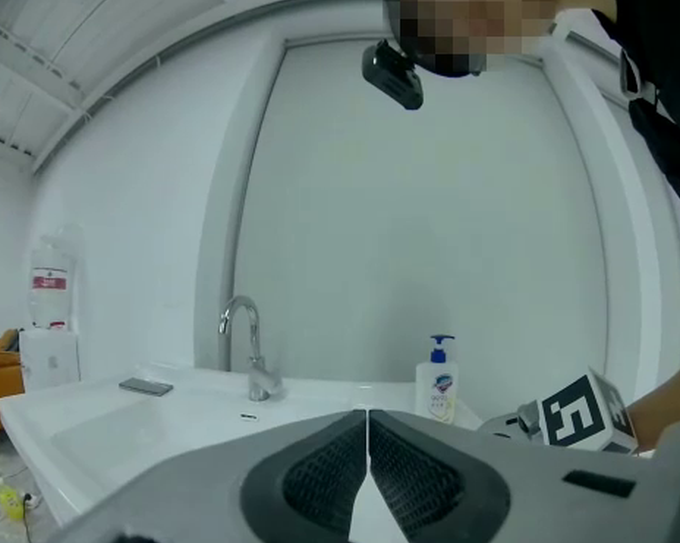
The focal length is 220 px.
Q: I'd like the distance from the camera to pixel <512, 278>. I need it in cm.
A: 63.1 cm.
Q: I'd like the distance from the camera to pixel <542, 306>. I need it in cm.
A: 58.8 cm.
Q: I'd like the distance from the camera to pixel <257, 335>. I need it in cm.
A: 52.0 cm.
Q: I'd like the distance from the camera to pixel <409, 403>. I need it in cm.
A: 43.7 cm.
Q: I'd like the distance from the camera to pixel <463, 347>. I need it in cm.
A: 61.1 cm.
